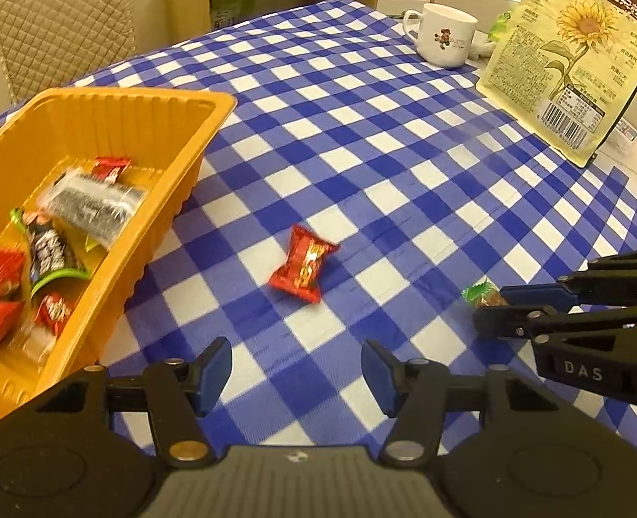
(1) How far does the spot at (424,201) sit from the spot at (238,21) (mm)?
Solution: 1221 millimeters
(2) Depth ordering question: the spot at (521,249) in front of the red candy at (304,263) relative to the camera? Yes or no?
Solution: no
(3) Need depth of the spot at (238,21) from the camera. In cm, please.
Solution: 111.8 centimeters
